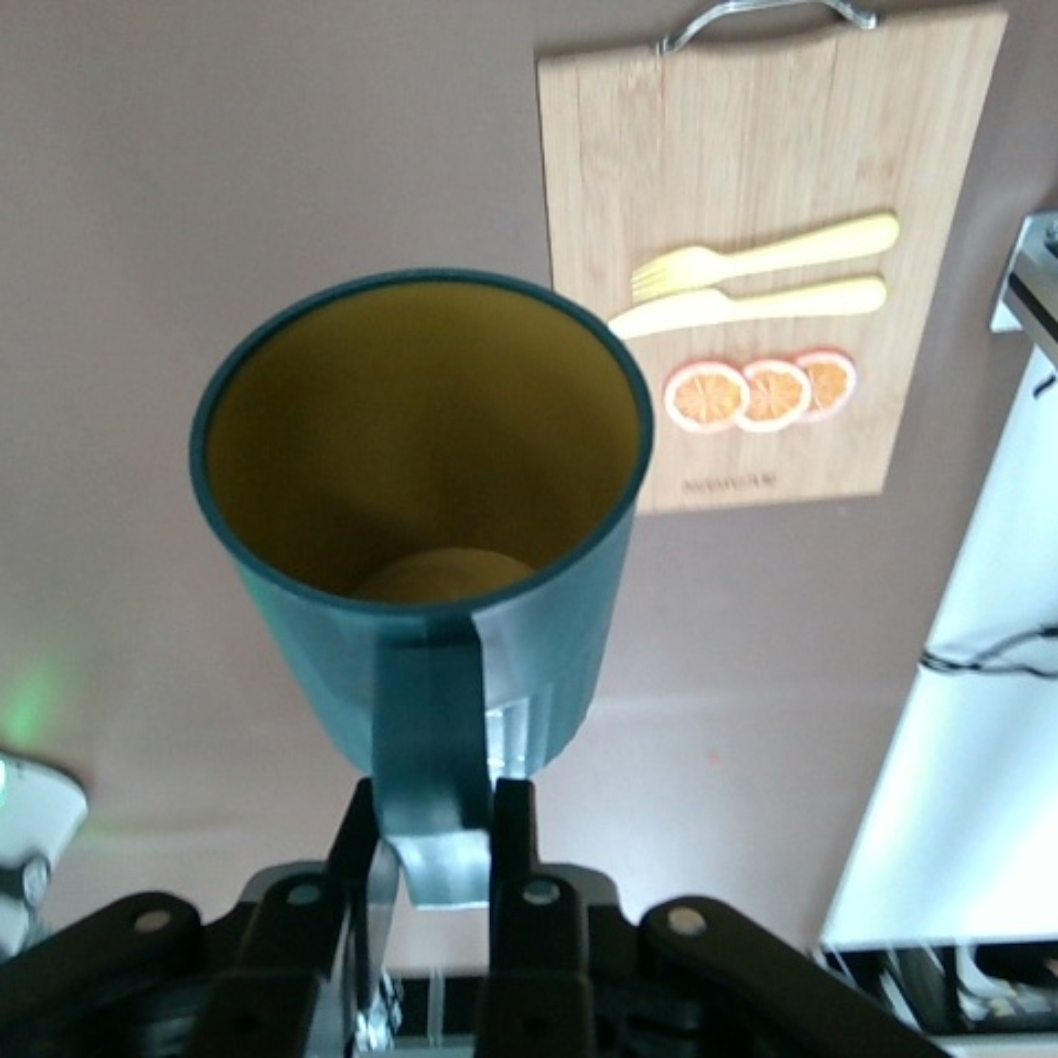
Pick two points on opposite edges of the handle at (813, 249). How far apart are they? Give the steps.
Real size ~ 11.2 cm
Edge pixels: (708, 279), (897, 227)
Apparent size = sqrt((897 - 708)**2 + (279 - 227)**2) = 196 px
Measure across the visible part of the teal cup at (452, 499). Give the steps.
Real size ~ 10.1 cm
Edge pixels: (337, 287), (577, 729)
Apparent size = sqrt((577 - 337)**2 + (729 - 287)**2) = 503 px
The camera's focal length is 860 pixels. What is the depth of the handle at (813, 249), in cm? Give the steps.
Depth = focal length * real size / apparent size = 860 * 11.2 / 196 = 49.1 cm
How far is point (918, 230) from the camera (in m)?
0.510
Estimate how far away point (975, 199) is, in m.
0.510
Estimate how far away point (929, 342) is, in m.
0.579
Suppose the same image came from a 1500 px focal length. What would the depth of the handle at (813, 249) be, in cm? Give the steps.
Depth = focal length * real size / apparent size = 1500 * 11.2 / 196 = 85.7 cm
